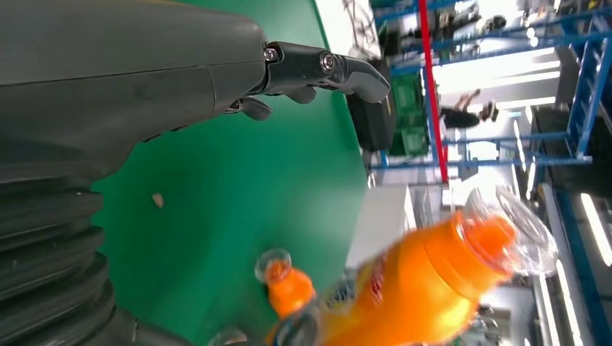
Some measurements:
the spot at (268, 264) camera distance = 48.8 cm
